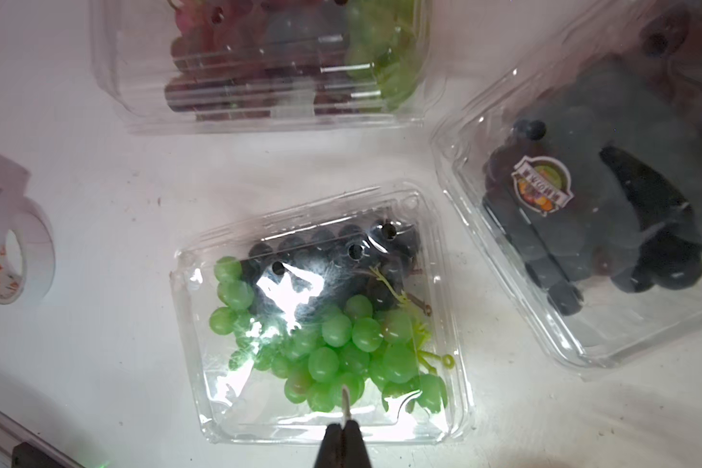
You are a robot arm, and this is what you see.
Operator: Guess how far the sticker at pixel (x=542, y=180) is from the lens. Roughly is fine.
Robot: 14 cm
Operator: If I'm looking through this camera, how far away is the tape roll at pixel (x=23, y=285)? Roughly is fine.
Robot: 33 cm
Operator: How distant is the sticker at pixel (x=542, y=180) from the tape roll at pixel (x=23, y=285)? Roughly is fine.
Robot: 46 cm
